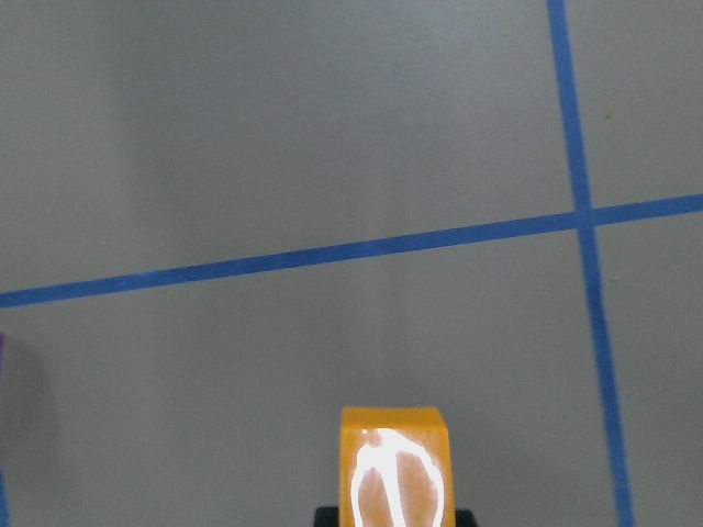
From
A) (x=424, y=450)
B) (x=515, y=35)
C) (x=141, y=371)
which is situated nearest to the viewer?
(x=424, y=450)

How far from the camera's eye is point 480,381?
0.307 meters

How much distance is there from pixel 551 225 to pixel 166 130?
24.2 centimetres

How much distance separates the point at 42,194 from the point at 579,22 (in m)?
0.344

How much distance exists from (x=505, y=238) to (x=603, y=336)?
0.082 m

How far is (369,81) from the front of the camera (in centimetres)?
30.5

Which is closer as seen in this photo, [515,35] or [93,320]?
[515,35]

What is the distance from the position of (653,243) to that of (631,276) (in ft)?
0.075

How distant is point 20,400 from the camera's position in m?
0.329

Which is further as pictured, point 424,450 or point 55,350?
point 55,350

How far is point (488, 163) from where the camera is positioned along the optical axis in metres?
0.302

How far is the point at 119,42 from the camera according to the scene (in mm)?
315

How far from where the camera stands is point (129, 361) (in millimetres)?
322

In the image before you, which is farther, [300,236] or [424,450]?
[300,236]

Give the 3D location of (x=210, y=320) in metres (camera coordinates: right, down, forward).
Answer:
(-0.089, 0.036, 0.317)

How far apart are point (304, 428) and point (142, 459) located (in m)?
0.107

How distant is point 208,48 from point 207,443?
0.245 metres

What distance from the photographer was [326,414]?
1.030ft

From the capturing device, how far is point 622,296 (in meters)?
0.300

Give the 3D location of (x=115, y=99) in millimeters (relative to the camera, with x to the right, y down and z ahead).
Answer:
(-148, -101, 316)

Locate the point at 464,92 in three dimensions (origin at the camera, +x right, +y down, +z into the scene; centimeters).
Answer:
(6.6, -10.0, 30.1)

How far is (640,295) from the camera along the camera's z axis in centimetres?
29.9

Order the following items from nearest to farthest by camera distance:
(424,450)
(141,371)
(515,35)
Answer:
(424,450), (515,35), (141,371)
